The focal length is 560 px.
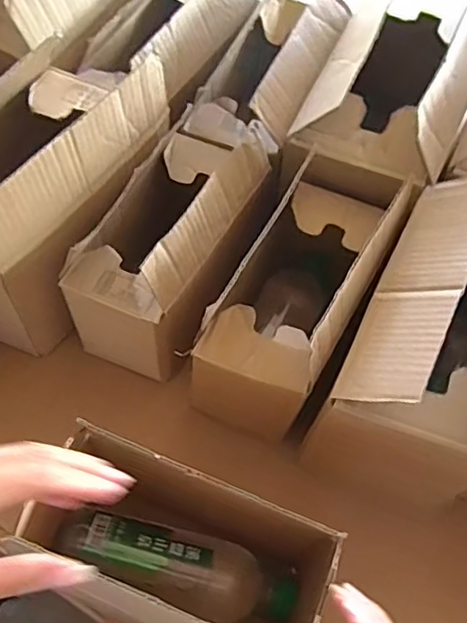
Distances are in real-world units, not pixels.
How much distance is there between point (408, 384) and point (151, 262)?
210 mm

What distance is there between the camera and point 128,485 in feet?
0.967

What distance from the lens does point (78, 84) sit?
0.539m

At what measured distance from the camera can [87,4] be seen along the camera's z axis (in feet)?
1.911

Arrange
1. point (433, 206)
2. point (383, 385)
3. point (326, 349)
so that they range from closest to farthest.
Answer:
point (383, 385) < point (326, 349) < point (433, 206)

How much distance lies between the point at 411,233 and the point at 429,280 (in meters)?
0.064

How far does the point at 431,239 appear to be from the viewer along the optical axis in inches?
18.57

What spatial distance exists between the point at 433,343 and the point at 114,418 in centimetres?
33.1

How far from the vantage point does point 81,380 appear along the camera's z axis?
585mm

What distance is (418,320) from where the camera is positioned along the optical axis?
1.367 feet

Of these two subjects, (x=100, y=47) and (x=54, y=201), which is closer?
(x=54, y=201)

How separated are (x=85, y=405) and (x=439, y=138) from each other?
41.4 centimetres

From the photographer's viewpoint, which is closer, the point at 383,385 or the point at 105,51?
the point at 383,385

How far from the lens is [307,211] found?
20.97 inches

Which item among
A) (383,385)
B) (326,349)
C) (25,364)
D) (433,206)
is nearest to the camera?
(383,385)

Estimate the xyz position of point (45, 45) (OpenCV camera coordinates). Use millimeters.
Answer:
(-165, -228, 509)

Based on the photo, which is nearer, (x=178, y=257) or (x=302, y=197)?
(x=178, y=257)

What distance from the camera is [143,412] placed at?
0.578 m

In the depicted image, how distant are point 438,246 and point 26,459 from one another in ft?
1.141

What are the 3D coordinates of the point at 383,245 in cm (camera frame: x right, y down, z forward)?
(12.2, -5.1, 49.0)

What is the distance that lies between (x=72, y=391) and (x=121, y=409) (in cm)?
5.6

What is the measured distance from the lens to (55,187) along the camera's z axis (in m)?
0.452

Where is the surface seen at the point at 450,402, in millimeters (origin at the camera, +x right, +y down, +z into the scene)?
(157, 69, 423)
